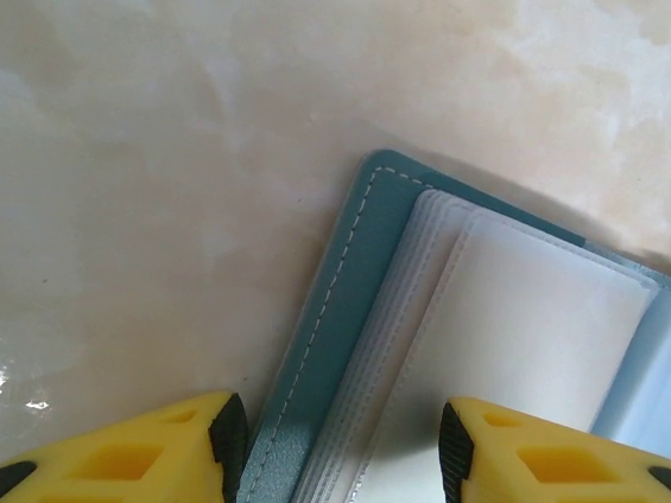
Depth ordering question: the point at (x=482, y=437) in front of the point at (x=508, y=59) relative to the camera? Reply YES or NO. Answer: YES.
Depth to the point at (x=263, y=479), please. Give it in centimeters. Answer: 9.7
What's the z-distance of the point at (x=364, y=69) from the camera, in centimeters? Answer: 8.5
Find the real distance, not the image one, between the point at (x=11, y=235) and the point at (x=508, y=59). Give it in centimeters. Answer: 9.7
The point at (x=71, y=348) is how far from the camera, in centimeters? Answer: 8.2
